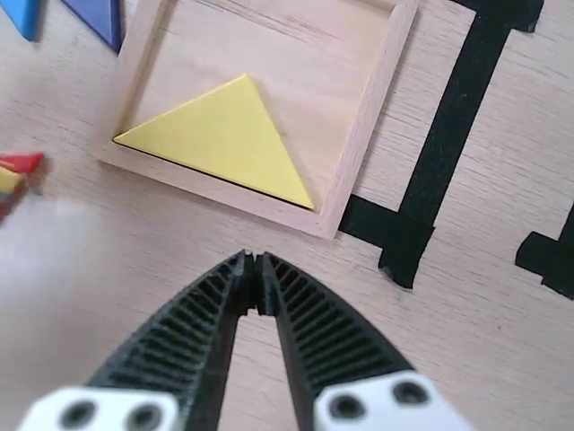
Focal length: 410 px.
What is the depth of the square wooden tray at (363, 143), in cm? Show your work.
Actual size: about 12.1 cm
Edges: (127, 34), (376, 122)
Size in pixels = sqrt((376 - 127)^2 + (122 - 34)^2) = 264 px
Depth = focal length * actual size / size in pixels = 410 * 12.1 / 264 = 18.8 cm
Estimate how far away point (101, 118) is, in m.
0.19
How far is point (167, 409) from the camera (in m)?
0.07
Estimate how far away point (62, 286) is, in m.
0.20
